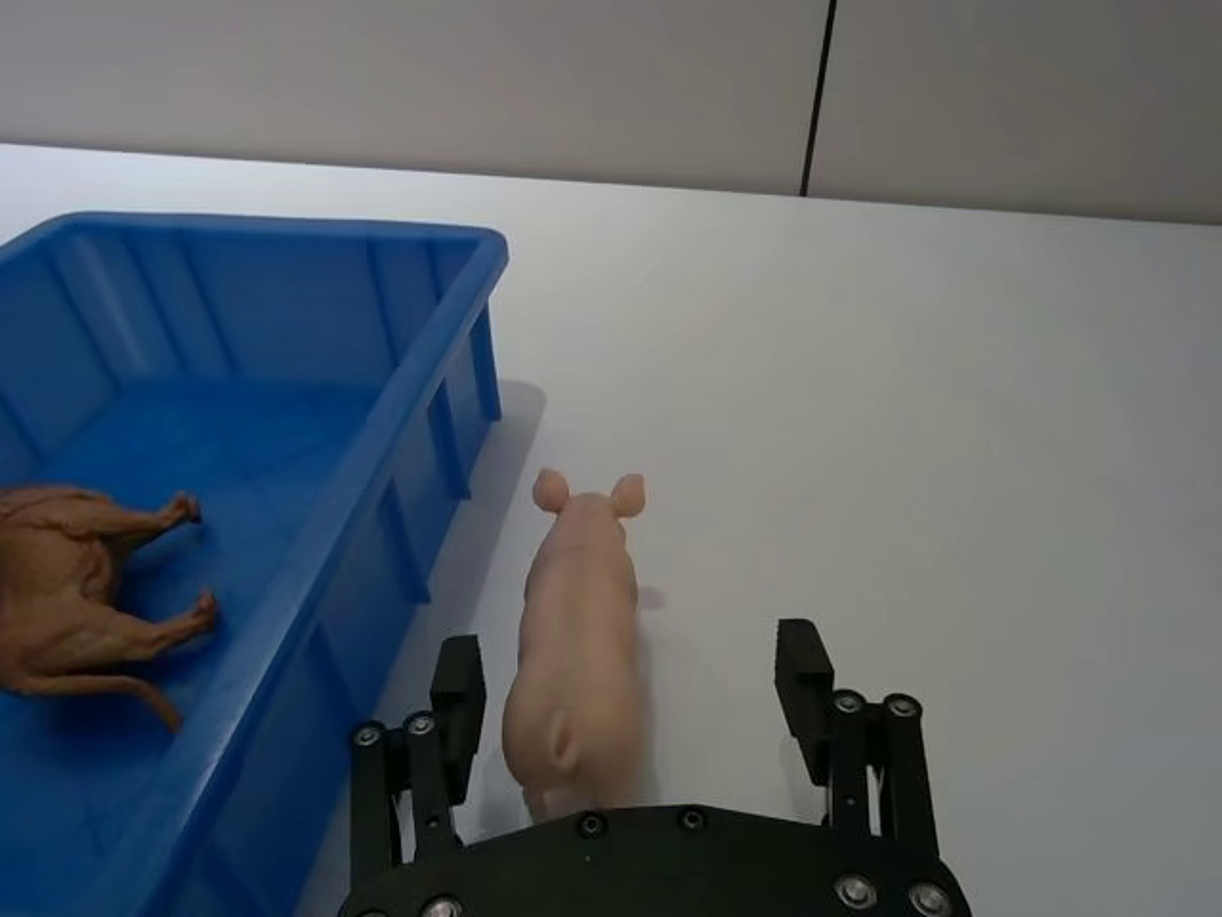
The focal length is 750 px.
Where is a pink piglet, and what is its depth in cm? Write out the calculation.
Location: (573, 648)
Opposite edges: (520, 645), (640, 645)
Span in the image = 640 - 520 = 120 px
Actual span ~ 2.7 cm
Distance from the camera = focal length * actual span / span in the image = 750 * 2.7 / 120 = 16.9 cm
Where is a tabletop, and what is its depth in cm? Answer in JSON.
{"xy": [917, 383], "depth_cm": 32.6}
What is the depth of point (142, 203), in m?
0.483
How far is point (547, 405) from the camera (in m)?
0.318
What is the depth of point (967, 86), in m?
0.426
